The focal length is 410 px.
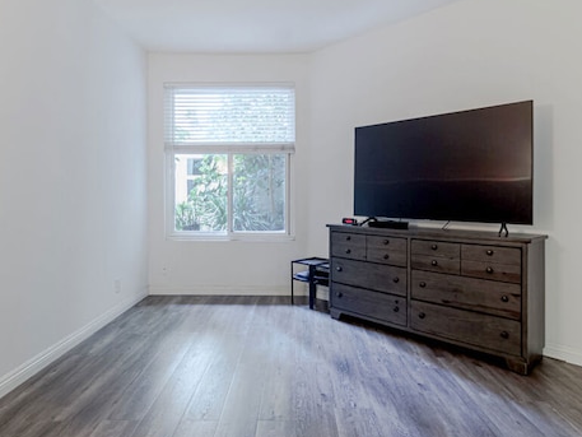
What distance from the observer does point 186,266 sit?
4.73m

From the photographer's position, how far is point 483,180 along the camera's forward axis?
118 inches

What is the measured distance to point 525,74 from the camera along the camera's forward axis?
3115 millimetres

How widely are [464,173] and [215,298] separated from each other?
9.42 feet

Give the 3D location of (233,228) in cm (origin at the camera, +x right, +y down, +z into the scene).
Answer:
(-69, 12, 479)

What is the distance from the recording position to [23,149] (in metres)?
2.47

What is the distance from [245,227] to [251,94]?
1.55 metres

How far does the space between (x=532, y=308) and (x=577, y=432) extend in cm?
89

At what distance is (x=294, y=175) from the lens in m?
4.70

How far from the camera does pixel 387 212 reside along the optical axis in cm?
363

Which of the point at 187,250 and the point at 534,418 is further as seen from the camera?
the point at 187,250

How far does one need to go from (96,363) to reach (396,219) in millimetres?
2751

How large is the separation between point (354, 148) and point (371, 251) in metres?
1.10

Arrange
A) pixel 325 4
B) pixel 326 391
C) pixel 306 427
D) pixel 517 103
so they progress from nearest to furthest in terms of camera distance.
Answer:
pixel 306 427 < pixel 326 391 < pixel 517 103 < pixel 325 4

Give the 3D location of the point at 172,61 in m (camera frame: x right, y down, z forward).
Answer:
(-1.37, -1.81, 4.64)

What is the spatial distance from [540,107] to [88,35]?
11.7ft

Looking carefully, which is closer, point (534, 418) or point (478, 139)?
point (534, 418)

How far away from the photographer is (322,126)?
452cm

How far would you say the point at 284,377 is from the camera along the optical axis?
102 inches

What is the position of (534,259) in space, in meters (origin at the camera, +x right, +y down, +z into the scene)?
(1.62, 0.27, 2.78)

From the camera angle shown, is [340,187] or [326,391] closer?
[326,391]

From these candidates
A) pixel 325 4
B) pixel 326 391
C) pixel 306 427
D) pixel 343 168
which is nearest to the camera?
pixel 306 427

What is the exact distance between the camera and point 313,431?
6.52 ft
